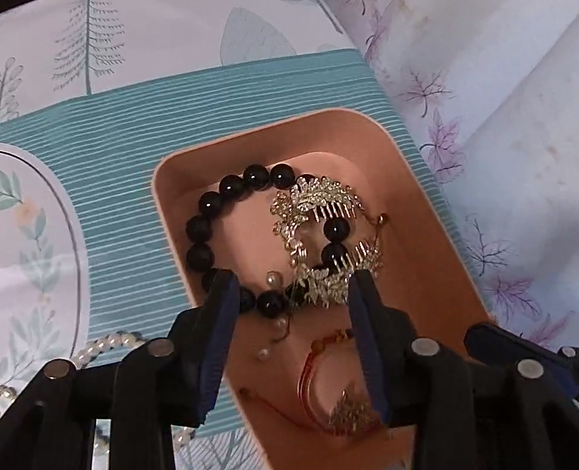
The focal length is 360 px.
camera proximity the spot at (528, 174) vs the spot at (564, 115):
the spot at (564, 115)
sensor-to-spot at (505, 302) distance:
38.0 centimetres
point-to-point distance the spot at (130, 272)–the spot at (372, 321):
14.5 centimetres
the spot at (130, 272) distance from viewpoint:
18.7 centimetres
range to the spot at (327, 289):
18.3 centimetres
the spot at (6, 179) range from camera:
18.5 centimetres
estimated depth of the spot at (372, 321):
9.3 centimetres
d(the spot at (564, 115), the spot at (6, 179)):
40.2 centimetres
